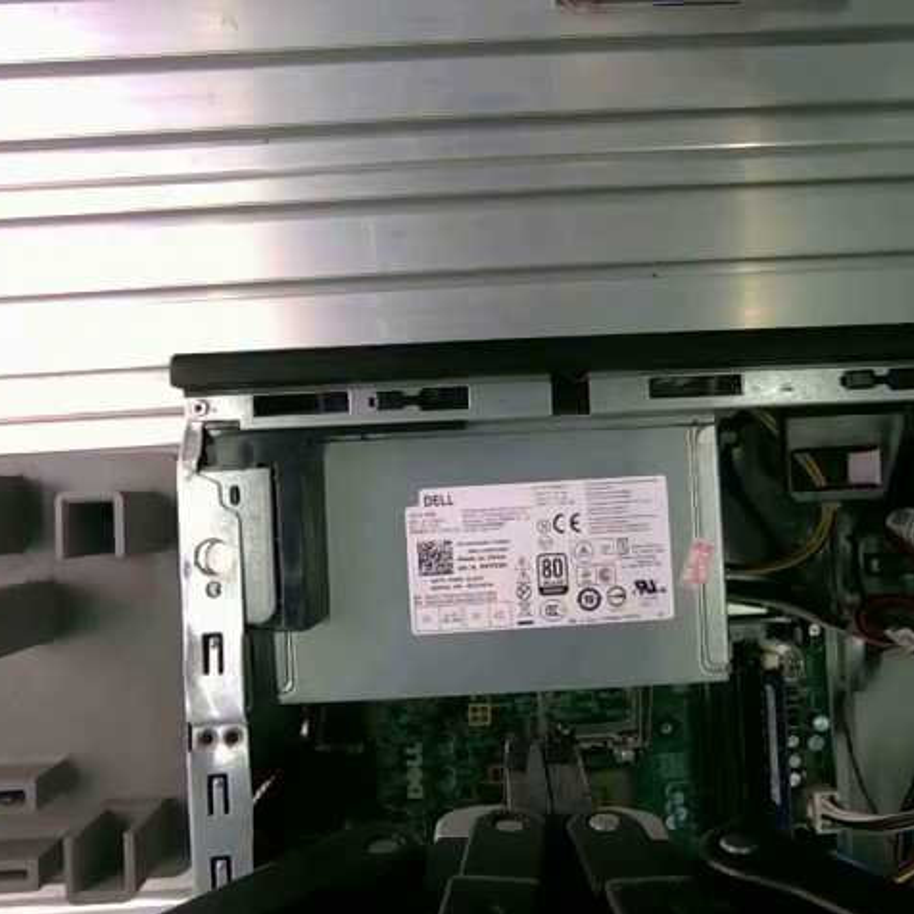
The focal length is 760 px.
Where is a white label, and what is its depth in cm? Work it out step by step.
Position in the image: (569, 552)
Endpoints: (407, 562), (670, 548)
Apparent size = √((670 − 407)² + (562 − 548)²) = 263 px
Actual size ≈ 7.8 cm
Distance = focal length × actual size / apparent size = 760 × 7.8 / 263 = 22.5 cm
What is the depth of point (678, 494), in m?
0.225
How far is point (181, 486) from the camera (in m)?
0.209
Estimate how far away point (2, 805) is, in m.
0.343
